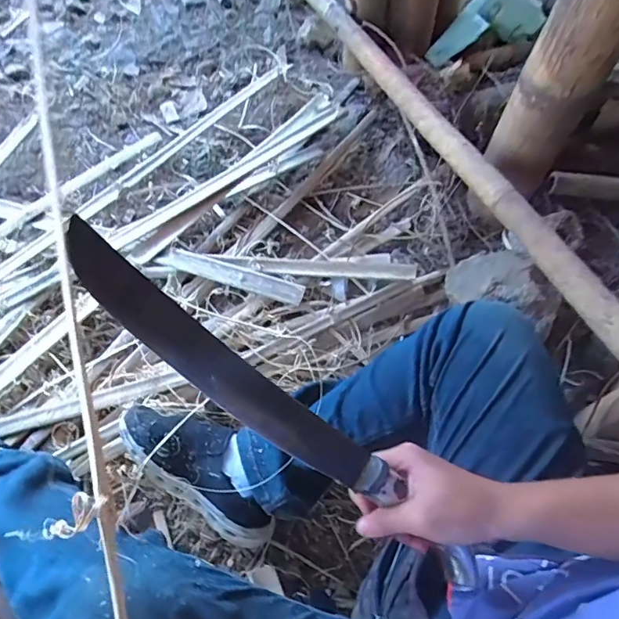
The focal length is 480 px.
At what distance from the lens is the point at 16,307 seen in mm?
746

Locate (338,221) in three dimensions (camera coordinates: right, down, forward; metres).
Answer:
(0.046, -0.152, 0.935)

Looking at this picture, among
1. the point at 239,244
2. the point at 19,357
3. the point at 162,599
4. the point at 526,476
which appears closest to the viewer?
the point at 162,599

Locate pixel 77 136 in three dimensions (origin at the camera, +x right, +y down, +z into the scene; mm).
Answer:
(-492, -354, 1025)

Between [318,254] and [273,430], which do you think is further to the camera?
[318,254]

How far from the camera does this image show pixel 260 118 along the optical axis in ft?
3.74

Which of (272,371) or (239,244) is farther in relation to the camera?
(239,244)

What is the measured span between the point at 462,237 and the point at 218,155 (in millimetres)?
506

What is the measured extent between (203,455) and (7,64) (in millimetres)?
1057

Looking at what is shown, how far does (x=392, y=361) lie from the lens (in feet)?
2.10

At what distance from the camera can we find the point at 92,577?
0.30 meters

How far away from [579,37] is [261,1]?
858mm

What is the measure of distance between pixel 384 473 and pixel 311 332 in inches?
17.46

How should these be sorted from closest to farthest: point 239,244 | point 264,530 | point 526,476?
point 526,476 → point 264,530 → point 239,244

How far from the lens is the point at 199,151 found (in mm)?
1042

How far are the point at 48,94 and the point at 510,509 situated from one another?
47.32 inches

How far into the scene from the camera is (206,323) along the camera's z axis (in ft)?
2.55

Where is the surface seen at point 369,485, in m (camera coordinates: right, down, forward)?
(0.044, 0.135, 0.358)

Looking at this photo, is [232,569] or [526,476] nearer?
[526,476]

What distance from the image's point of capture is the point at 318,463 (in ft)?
1.16

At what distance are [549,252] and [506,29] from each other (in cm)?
71.7

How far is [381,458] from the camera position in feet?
1.26

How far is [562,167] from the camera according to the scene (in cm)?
101.8
